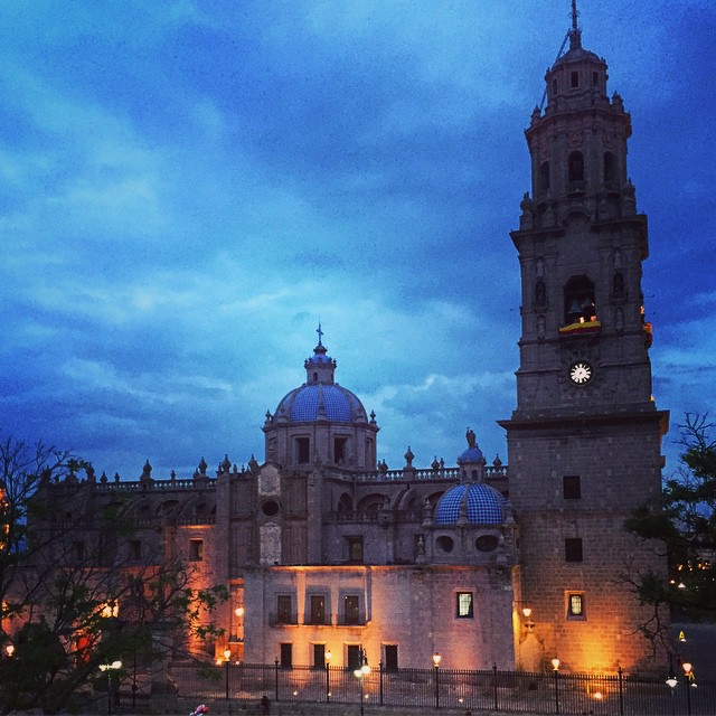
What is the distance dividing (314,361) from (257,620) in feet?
92.4

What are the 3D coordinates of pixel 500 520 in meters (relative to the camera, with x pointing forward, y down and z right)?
(46.38, 8.41, 7.37)

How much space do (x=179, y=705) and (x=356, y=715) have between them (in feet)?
27.1

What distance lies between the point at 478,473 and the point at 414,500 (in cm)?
832

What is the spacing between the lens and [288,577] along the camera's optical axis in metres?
48.6

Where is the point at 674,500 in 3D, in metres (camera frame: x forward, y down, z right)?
(30.91, 4.91, 10.89)

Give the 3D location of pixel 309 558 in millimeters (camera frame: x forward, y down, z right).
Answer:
(57000, 12759, -3092)

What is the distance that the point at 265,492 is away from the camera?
58.3m

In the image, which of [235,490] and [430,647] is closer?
[430,647]

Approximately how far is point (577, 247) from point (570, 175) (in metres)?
4.49

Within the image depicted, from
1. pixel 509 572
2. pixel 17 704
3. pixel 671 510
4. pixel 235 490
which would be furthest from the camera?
pixel 235 490

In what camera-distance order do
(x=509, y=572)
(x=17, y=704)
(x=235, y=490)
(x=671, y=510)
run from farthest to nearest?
(x=235, y=490), (x=509, y=572), (x=671, y=510), (x=17, y=704)

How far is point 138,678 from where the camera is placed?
4428 cm

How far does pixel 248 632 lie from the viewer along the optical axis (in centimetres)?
4816

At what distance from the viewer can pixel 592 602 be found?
45469 millimetres

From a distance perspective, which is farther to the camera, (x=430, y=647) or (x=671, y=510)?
(x=430, y=647)

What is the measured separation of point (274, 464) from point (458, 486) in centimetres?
1445

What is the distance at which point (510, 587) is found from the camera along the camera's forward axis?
44250mm

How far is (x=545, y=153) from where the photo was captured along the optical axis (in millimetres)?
51656

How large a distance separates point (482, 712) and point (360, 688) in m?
5.26

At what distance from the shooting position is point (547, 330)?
4894cm

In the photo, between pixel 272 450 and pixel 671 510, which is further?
pixel 272 450

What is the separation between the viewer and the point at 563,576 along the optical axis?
4612 cm
